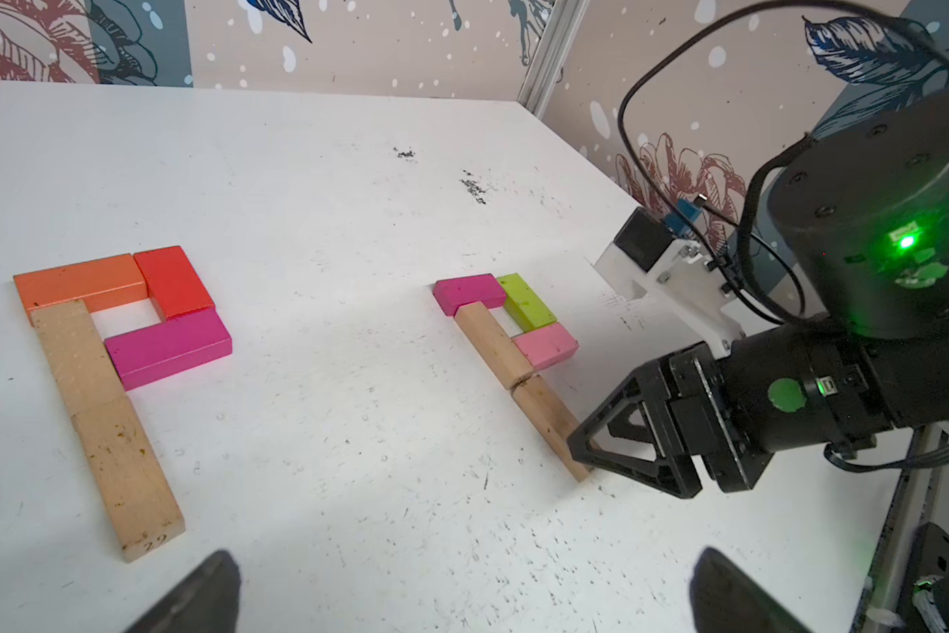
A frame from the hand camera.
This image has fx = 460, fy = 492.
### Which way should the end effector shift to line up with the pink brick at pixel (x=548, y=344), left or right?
right

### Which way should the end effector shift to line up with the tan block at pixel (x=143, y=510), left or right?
left

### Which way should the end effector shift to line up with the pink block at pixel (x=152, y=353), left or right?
left

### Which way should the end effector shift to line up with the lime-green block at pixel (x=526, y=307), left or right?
right

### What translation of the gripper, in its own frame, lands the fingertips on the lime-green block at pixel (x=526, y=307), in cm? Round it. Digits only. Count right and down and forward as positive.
(6, 10, 31)

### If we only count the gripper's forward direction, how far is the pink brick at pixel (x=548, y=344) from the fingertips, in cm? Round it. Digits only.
27

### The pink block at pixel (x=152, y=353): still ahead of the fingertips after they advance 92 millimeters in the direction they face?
Yes.

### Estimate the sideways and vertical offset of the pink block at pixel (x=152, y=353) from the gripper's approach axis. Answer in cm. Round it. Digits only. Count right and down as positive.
(-18, 5)

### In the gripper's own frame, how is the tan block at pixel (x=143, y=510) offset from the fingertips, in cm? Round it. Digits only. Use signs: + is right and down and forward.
(-15, 9, 9)

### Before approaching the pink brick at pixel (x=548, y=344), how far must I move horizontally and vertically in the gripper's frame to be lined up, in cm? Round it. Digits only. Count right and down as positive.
(7, 11)

